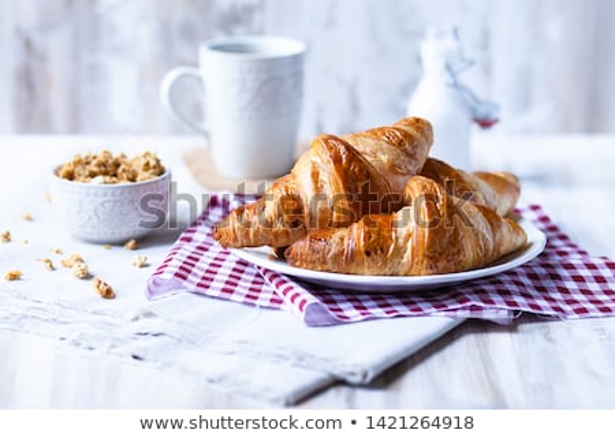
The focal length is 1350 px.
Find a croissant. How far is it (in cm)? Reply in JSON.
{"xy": [413, 236], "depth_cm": 87.2}
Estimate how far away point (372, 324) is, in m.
0.851
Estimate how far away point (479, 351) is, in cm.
84.0
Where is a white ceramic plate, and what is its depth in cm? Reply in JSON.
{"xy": [399, 280], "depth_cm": 86.3}
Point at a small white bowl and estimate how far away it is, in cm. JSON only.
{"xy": [111, 208], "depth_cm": 97.6}
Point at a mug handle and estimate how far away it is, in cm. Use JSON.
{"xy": [170, 97], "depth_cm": 116.2}
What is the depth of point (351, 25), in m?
1.470
